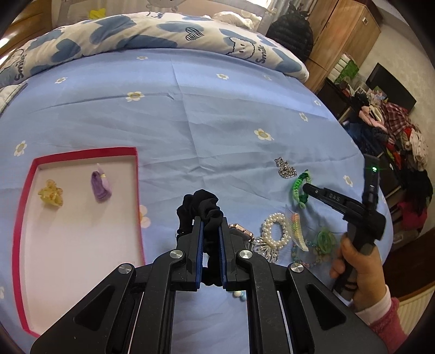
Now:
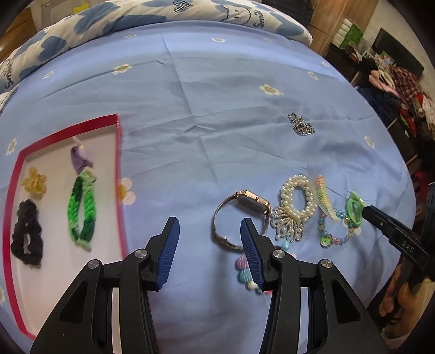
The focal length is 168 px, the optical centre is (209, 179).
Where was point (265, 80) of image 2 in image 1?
[260, 124]
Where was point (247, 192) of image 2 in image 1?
[237, 226]
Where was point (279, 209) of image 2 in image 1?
[260, 239]
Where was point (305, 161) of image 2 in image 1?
[285, 201]
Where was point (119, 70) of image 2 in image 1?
[132, 97]
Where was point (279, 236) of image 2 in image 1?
hidden
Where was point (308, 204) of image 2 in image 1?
[284, 236]
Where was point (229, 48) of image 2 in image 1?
[231, 87]
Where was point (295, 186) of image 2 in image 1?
[274, 222]
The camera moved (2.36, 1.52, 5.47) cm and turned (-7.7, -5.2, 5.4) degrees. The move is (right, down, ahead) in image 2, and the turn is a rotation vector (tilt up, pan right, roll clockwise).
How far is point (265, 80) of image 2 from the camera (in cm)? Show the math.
Same point in image 1: (260, 124)
Lens distortion: too large to triangulate
Estimated depth ≈ 31.9 cm
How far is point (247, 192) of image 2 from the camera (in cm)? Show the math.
Same point in image 1: (237, 226)
Lens distortion: small
Without the rotation = (237, 226) rotated by (7.7, 5.2, -5.4) degrees = (255, 200)
Shift in x = 255 − 247 = 8 px, too small to triangulate
Estimated depth ≈ 16.7 cm
